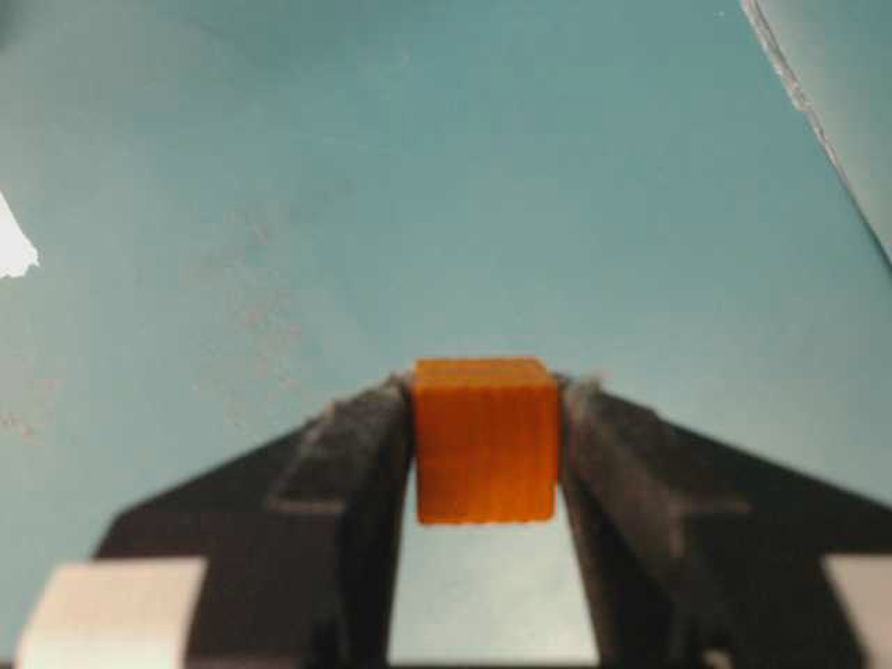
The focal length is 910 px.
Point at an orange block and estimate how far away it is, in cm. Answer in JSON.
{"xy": [488, 411], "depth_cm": 13.7}
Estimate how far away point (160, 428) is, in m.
0.352
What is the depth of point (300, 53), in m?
0.336
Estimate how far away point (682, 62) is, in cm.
35.1
